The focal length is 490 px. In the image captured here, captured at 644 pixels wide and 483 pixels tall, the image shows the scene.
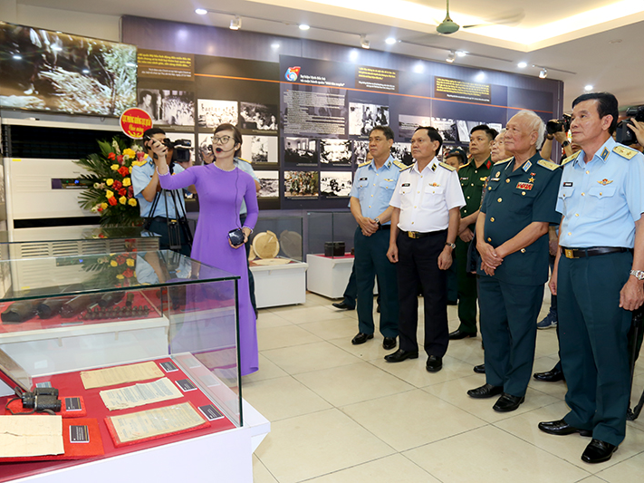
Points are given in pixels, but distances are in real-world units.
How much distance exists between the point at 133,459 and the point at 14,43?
176 inches

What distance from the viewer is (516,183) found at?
294cm

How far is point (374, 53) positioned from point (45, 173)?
15.6 ft

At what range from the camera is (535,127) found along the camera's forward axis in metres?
2.90

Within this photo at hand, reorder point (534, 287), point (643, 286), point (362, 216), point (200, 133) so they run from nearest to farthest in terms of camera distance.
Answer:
point (643, 286), point (534, 287), point (362, 216), point (200, 133)

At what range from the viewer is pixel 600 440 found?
2.40m

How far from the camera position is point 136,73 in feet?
16.7

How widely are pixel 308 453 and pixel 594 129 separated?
2.15m

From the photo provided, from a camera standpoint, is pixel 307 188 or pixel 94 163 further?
pixel 307 188

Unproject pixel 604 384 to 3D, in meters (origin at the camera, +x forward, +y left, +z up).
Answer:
(2.39, -1.38, -0.70)

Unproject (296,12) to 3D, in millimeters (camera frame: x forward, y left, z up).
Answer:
(5652, 293, 2644)

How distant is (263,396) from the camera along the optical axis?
10.4ft

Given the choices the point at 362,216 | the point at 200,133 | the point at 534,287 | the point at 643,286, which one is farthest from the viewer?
the point at 200,133

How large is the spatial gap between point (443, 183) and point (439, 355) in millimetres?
1281

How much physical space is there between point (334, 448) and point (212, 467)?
139 cm

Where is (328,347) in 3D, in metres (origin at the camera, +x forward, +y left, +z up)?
(4.20, -0.05, -0.91)

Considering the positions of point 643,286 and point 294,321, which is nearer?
point 643,286

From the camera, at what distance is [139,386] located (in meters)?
1.48

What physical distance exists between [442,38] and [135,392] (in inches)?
254

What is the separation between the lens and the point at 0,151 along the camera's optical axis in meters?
4.09

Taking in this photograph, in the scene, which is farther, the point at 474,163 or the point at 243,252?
the point at 474,163

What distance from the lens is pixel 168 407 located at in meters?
1.35

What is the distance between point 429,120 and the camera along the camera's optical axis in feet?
25.2
